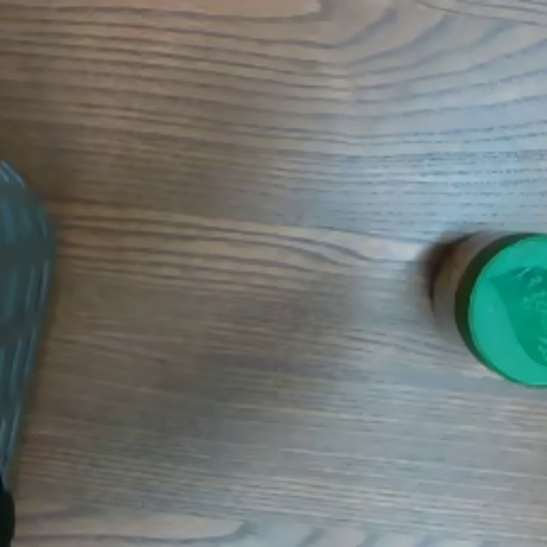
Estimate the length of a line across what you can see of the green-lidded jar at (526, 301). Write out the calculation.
True size ≈ 6.4 cm
Edges: (526, 233), (526, 385)
Size in pixels = 385 − 233 = 152 px
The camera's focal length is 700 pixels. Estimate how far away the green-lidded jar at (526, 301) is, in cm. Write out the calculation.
Distance = focal length × true size ÷ size in pixels = 700 × 6.4 ÷ 152 = 29.5 cm
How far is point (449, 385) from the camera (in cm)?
37.8
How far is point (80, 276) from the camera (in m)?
0.364
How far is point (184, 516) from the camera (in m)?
0.374
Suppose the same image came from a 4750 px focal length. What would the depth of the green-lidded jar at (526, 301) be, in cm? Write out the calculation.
Distance = focal length × true size ÷ size in pixels = 4750 × 6.4 ÷ 152 = 200.0 cm
